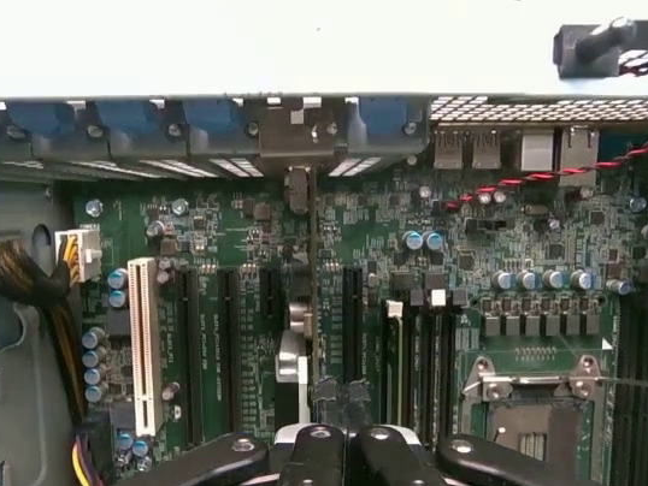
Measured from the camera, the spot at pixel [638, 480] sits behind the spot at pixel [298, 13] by 17.0 cm.
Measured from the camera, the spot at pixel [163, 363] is 23.3 cm away.
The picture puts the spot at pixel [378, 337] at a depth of 23.9 cm.
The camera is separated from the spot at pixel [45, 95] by 7.9 cm.
